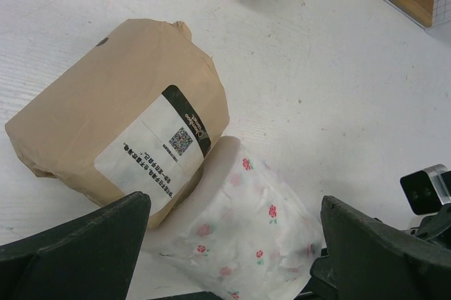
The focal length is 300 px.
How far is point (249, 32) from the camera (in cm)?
32.6
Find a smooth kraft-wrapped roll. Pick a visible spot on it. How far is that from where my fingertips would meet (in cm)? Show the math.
Where the fingertips would meet: pixel (233, 200), depth ≈ 14.9 cm
Smooth kraft-wrapped roll: pixel (113, 115), depth ≈ 16.3 cm
Forward = object depth - fingertip depth = 16.3 - 14.9 = 1.4 cm
Right of the fingertips ≈ -6.7 cm
Down from the fingertips ≈ -4.5 cm
Straight-line distance = sqrt(forward^2 + right^2 + down^2) = sqrt(1.4^2 + (-6.7)^2 + (-4.5)^2) = 8.2 cm
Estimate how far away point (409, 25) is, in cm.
50.1
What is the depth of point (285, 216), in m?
0.227
